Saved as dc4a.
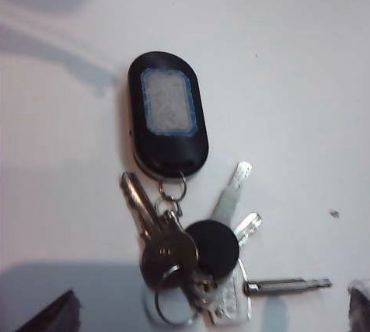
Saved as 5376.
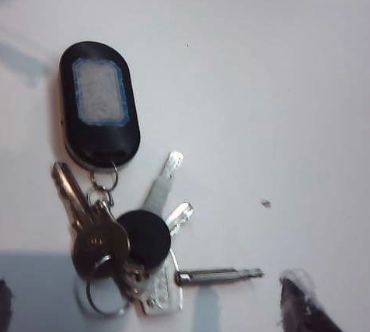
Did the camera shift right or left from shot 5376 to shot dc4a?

left

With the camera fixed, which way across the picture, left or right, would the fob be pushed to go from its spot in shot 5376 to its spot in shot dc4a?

right

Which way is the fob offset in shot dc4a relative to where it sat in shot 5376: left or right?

right

